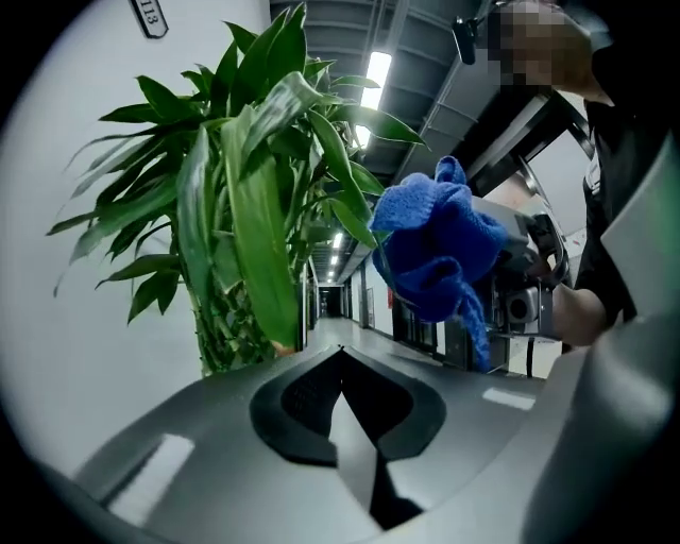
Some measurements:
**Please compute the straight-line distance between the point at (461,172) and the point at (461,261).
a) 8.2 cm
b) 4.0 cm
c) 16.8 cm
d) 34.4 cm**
a)

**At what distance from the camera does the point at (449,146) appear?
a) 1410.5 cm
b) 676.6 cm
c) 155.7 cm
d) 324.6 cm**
c)

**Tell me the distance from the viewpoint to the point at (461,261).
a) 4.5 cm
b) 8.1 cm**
b)

